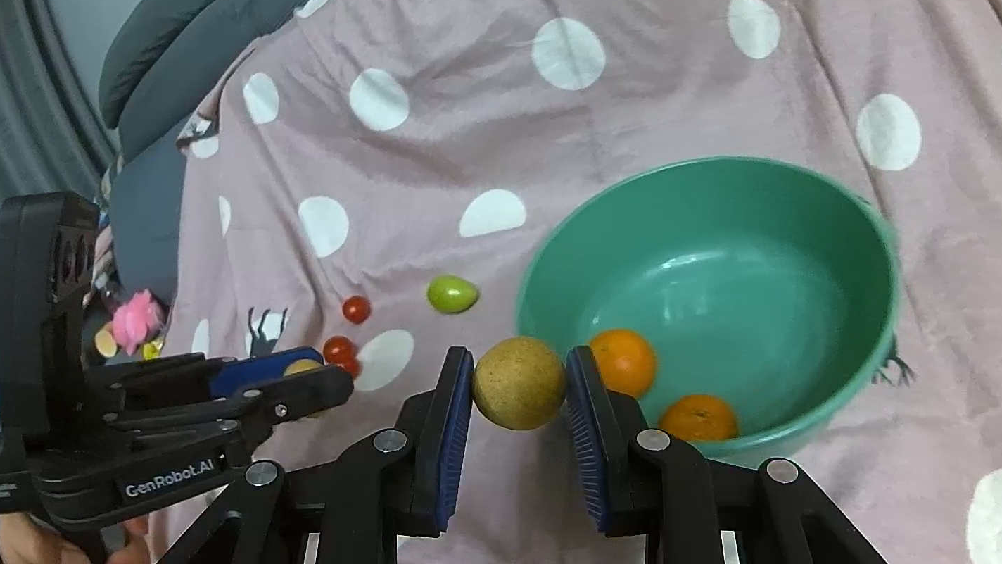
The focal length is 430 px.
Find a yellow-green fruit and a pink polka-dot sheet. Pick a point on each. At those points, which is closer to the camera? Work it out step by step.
Yellow-green fruit: pixel (520, 379), depth ≈ 10.9 cm
Pink polka-dot sheet: pixel (563, 26), depth ≈ 36.7 cm
Depths: 10.9 < 36.7
Closer: yellow-green fruit
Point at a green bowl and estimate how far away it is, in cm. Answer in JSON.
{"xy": [758, 277], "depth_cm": 26.9}
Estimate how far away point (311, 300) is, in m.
0.426
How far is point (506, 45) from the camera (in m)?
0.382
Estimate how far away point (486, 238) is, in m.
0.402
